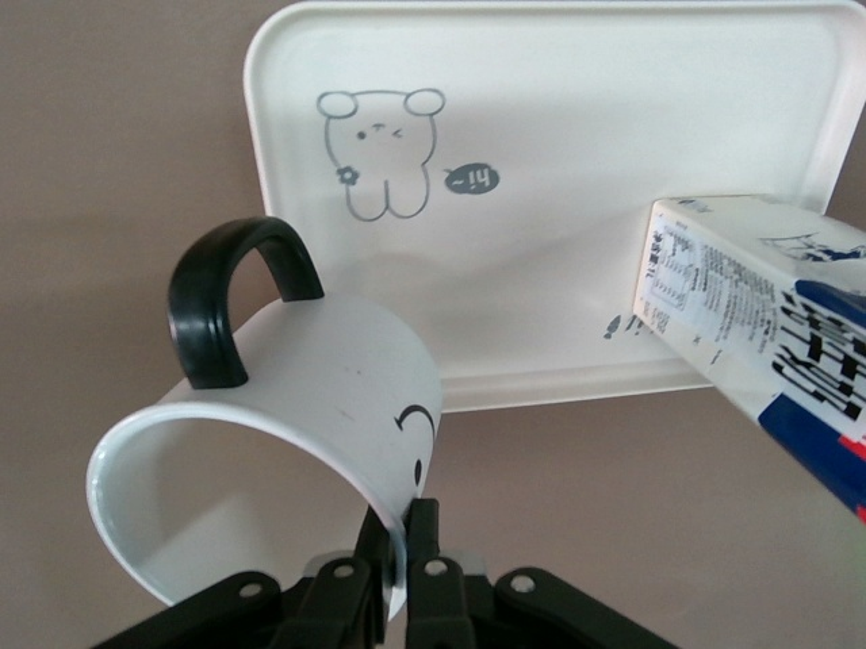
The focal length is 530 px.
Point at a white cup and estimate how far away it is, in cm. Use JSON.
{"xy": [199, 499], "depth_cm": 17.8}
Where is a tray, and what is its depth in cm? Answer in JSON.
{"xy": [467, 158], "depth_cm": 26.0}
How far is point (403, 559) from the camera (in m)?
0.140
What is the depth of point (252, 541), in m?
0.188
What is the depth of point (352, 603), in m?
0.105
